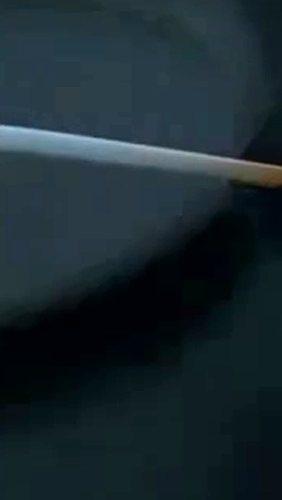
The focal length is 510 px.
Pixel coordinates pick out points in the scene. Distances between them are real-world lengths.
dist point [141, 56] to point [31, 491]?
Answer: 19.4 cm
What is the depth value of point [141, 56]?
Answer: 24.7 cm
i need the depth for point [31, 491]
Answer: 13.9 cm
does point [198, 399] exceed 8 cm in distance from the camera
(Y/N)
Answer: Y
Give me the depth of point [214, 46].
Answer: 23.5 cm
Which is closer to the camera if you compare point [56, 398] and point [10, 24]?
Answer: Point [56, 398]
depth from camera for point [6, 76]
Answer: 24.6 cm
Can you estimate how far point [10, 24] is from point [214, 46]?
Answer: 11.1 cm
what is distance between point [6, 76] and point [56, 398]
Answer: 16.2 cm
